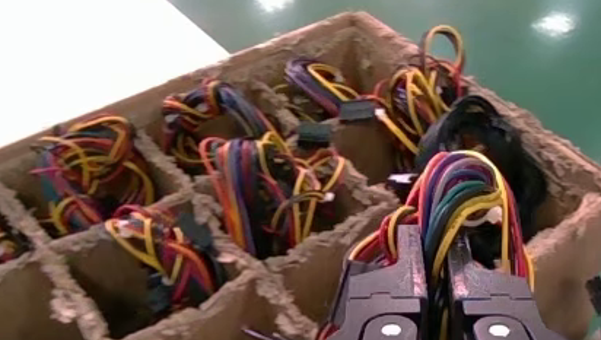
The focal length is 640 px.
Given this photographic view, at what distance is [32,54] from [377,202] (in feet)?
2.142

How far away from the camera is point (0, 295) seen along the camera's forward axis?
0.375 meters

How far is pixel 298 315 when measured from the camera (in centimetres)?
33.6

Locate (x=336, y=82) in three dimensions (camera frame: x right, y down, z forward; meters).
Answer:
(0.030, -0.067, 0.507)

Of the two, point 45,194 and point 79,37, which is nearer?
point 45,194

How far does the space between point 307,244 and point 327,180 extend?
6.9 cm

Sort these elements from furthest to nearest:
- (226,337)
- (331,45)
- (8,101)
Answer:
(8,101), (331,45), (226,337)

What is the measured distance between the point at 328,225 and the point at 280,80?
137mm

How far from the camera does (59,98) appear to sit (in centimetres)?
82.6

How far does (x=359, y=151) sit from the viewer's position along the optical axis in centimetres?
47.2

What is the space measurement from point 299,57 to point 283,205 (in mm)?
159

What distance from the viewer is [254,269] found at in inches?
14.19

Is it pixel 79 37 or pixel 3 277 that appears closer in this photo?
pixel 3 277

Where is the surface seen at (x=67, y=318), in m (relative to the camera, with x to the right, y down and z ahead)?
(-0.120, 0.079, 0.345)

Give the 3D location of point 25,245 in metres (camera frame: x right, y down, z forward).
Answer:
(-0.159, 0.046, 0.393)

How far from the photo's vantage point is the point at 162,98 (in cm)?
45.8

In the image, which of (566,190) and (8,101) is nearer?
(566,190)

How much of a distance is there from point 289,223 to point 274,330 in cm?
6.3

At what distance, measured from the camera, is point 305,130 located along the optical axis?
1.415 feet

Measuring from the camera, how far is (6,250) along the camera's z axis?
1.255 ft

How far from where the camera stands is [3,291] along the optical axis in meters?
0.374

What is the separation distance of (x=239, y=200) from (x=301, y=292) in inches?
2.54

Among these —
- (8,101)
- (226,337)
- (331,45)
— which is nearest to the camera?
(226,337)
